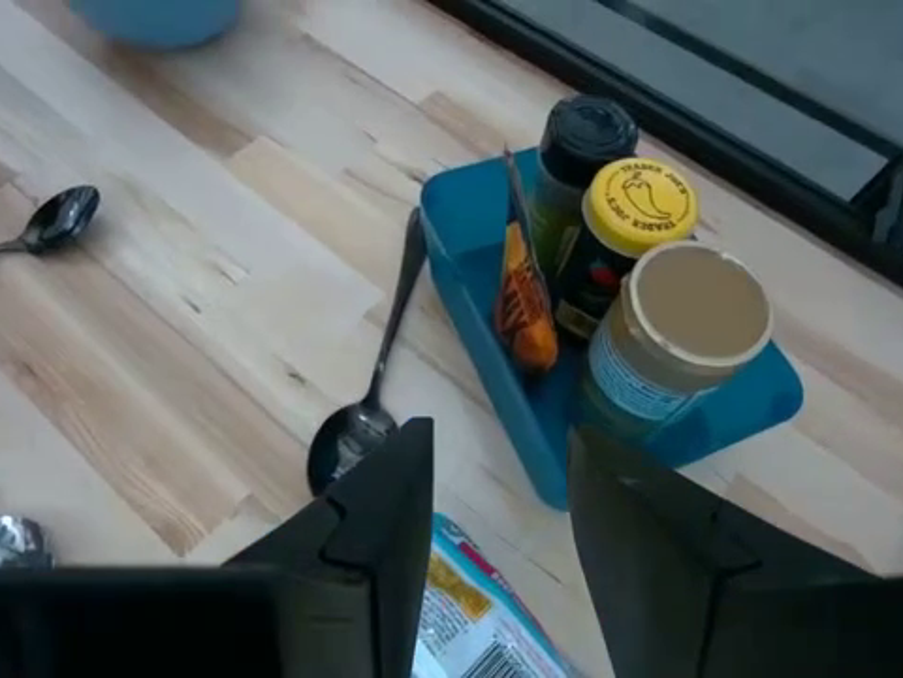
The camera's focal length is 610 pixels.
> How much farther forward along the gripper's pointing direction is the yellow-lidded jar @ column 640, row 198 than the fingertips? In inches, please. Digits only.
7.0
> How far in front of the end effector tip, along its axis, is the black-lidded jar @ column 589, row 138? In inches, please. Digits only.
8.3
> Where do I need to move, side to side and up and down, to be pointing at the yellow-lidded jar @ column 640, row 198? In inches, please. Digits only. Use signs: + is right and down.
[+2.9, -0.8]
> Is the black-lidded jar @ column 589, row 138 on the gripper's right or left side?
right
> Looking at the wrist camera feed, what's the up/down separation between the black-lidded jar @ column 589, row 138 and the gripper's pointing line? In inches, please. Digits only. Use signs: + is down.
-1.8
